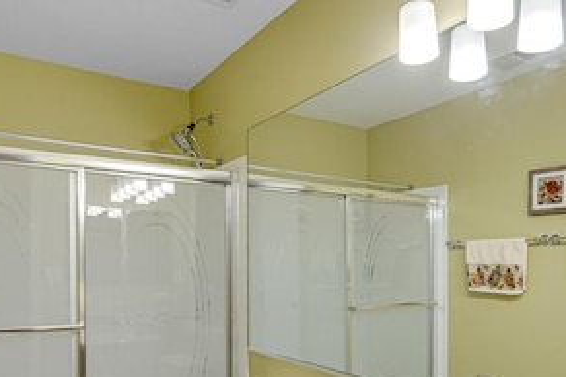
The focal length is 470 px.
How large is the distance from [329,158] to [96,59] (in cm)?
162

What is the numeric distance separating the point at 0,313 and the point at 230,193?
4.06 ft

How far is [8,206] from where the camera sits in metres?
2.23

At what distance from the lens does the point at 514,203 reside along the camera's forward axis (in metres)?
1.18

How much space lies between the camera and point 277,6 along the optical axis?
2.27 metres

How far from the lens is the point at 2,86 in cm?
277

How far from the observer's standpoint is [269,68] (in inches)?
93.5

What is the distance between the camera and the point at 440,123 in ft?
4.71

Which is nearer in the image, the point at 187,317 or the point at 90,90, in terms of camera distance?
the point at 187,317

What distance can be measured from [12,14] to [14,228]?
38.0 inches

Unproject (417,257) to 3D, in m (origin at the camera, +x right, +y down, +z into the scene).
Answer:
(0.43, 0.22, 1.44)

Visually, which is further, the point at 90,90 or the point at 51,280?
the point at 90,90

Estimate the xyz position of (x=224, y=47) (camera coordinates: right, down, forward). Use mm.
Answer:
(-286, -694, 2671)

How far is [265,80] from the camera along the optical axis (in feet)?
7.88

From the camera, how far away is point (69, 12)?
239cm

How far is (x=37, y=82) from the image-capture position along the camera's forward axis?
2860 mm

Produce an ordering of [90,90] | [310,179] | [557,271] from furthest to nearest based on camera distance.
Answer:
[90,90] > [310,179] > [557,271]

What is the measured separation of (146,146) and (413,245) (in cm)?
213

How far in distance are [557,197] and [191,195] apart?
1.91 m

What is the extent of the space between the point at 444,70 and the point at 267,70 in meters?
1.09

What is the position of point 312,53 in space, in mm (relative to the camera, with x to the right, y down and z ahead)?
(132, -527, 2079)

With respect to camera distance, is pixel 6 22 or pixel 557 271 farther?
pixel 6 22

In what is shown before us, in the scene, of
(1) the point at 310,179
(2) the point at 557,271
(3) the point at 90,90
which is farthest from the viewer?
(3) the point at 90,90
